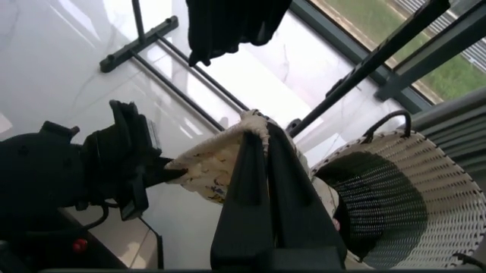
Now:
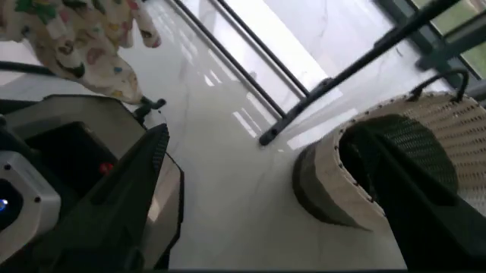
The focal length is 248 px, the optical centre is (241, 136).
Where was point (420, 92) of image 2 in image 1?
[372, 135]
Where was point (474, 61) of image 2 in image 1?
[424, 89]
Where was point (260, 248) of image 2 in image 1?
out of view
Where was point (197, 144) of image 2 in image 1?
[175, 200]
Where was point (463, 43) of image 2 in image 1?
[412, 73]
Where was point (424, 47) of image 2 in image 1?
[379, 80]
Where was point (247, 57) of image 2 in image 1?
[218, 108]
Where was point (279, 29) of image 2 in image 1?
[244, 79]
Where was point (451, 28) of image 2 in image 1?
[398, 62]
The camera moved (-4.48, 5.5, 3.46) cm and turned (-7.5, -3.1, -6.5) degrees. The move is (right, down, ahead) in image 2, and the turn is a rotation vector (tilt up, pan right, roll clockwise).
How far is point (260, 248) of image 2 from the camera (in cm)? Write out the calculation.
In image 1: out of view, so can't triangulate
Depth ≈ 84.4 cm
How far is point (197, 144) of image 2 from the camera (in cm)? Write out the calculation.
In image 1: (175, 200)
Lens distortion: small
Without the rotation = (175, 200) rotated by (7.5, 3.1, 6.5) degrees = (186, 159)
Disparity in y = 159 - 144 = 15 px
Pixels from centre = 159 - 136 = 23 px
Depth = (focal length · move down - pixels from centre · move ahead) / disparity = (248 · 5.5 - 23 · 3.46) / 15 = (1364 - 79.58) / 15 = 1284.42 / 15 = 85.6 cm
